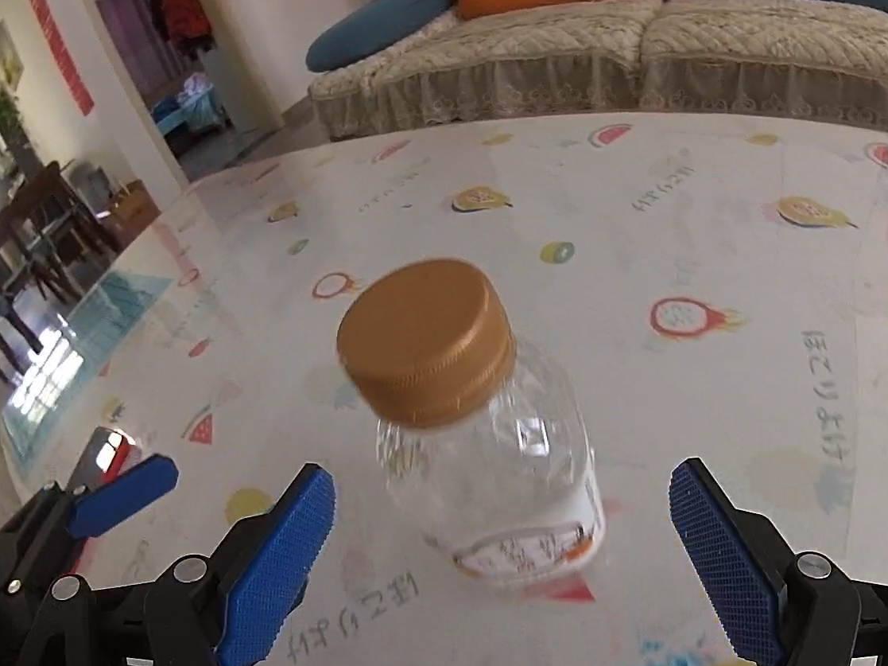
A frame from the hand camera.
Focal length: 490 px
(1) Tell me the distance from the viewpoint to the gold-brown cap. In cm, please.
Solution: Around 10.2cm.
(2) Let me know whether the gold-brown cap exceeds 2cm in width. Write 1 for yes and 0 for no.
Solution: 1
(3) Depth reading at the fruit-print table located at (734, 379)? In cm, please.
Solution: Around 23.9cm.
